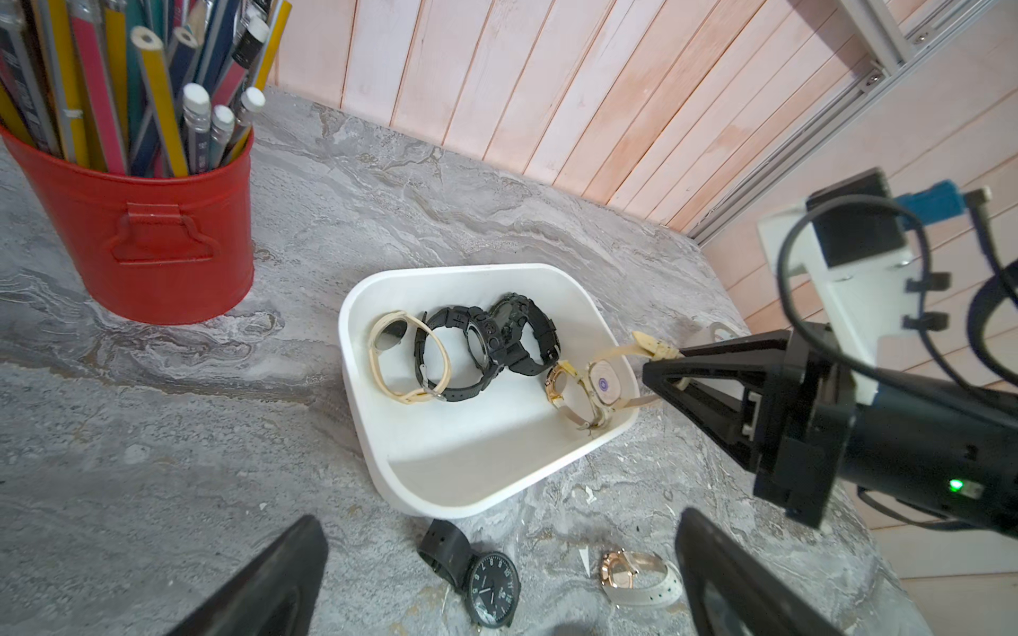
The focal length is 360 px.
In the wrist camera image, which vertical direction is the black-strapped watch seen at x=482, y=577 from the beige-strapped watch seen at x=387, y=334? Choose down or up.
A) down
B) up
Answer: A
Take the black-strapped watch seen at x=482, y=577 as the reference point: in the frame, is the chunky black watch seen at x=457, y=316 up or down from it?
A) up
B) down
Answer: A
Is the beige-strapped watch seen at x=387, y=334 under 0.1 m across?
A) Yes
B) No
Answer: A
